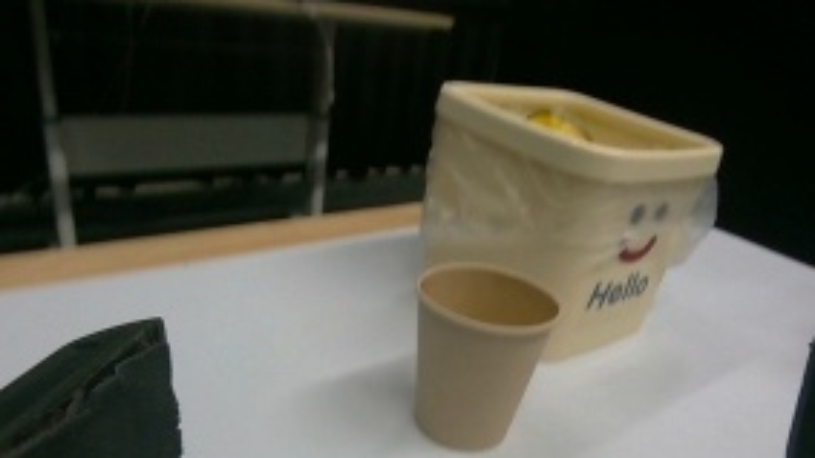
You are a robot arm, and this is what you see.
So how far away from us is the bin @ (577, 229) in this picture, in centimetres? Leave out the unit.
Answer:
37.3
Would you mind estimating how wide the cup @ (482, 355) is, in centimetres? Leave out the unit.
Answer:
5.9
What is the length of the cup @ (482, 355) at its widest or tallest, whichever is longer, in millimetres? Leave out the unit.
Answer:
98
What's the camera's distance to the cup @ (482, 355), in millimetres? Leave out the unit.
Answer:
297
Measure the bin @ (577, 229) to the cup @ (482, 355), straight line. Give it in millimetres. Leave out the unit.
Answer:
123
